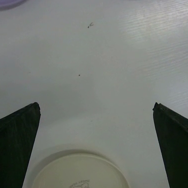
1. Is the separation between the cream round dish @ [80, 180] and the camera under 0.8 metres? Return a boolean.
True
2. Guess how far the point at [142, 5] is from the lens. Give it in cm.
Around 31 centimetres
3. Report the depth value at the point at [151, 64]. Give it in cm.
Around 34 centimetres
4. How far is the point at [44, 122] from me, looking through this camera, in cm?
Around 38 centimetres
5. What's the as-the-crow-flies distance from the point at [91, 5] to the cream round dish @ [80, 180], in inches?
Around 13 inches
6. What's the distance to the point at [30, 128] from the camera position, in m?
Around 0.14 metres
